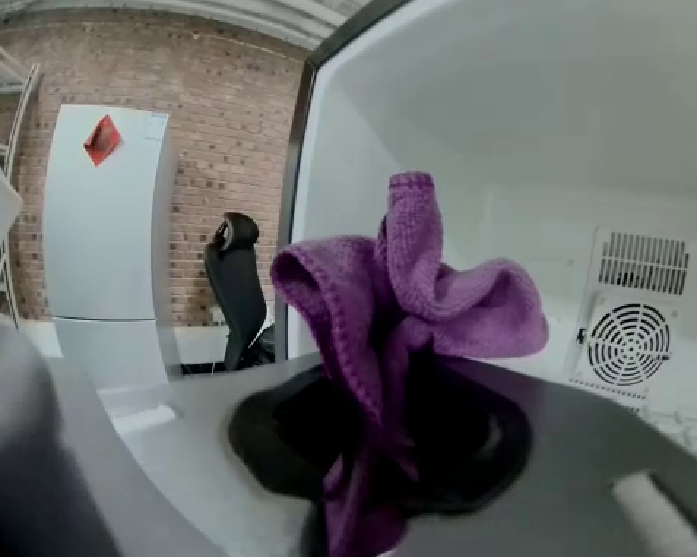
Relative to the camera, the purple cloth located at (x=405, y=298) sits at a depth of 8.7cm.
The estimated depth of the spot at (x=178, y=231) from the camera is 115.9cm.
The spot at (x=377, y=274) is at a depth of 9.3cm.
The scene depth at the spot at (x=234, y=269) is 97.3cm.
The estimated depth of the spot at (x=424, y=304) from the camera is 8.6cm.
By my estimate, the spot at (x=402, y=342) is 9.2cm from the camera.
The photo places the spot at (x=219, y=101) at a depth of 101.4cm.
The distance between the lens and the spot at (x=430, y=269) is 8.4cm.
